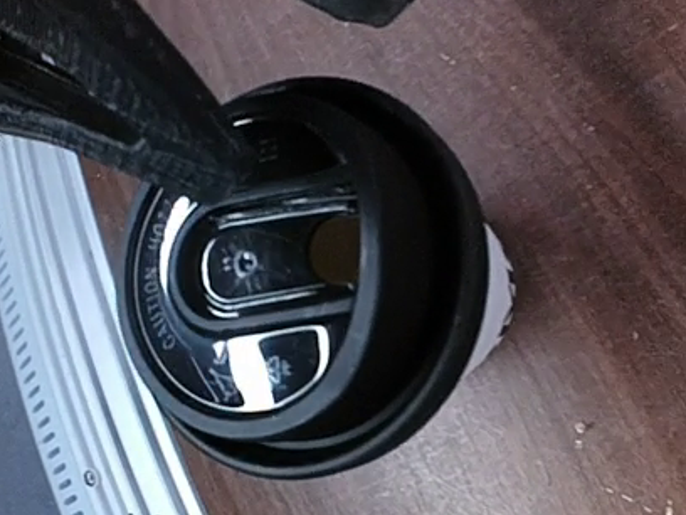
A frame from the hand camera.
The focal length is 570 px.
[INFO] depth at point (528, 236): 20.8 cm
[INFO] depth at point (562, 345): 19.8 cm
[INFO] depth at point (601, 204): 19.6 cm
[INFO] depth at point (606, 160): 19.7 cm
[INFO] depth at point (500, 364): 20.8 cm
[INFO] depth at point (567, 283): 20.0 cm
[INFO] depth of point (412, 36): 23.8 cm
